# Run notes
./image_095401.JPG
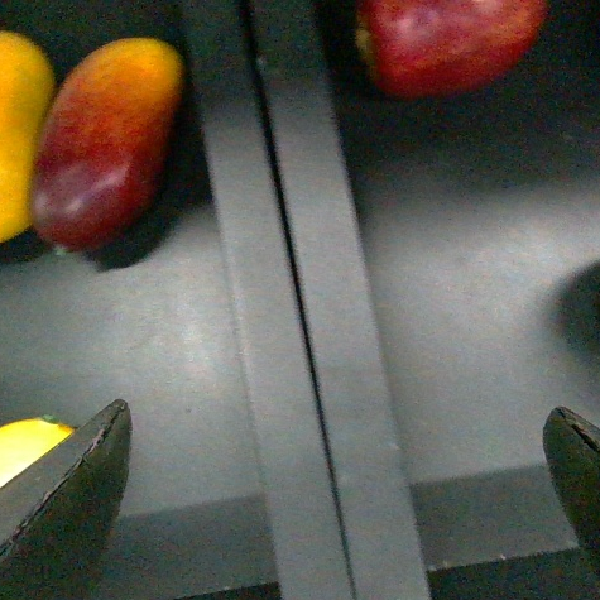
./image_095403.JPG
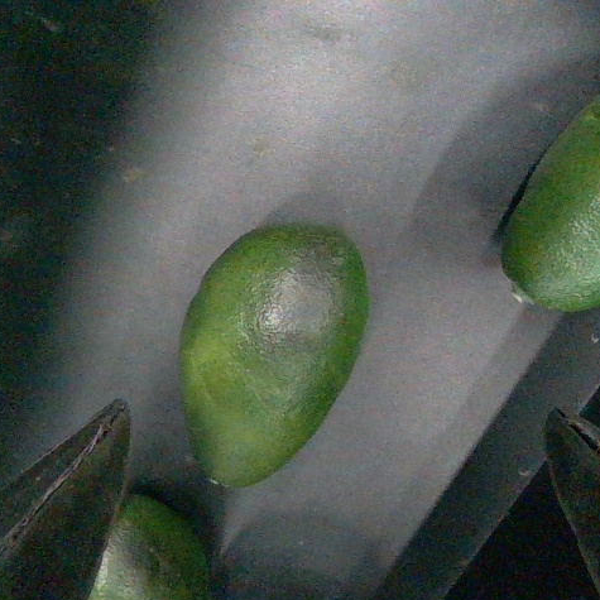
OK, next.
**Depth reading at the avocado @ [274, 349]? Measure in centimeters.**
14.0

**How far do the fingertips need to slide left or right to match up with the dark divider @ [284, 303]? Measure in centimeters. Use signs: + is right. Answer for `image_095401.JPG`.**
-1.3

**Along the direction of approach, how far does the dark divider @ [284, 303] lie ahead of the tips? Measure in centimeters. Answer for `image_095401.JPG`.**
9.6

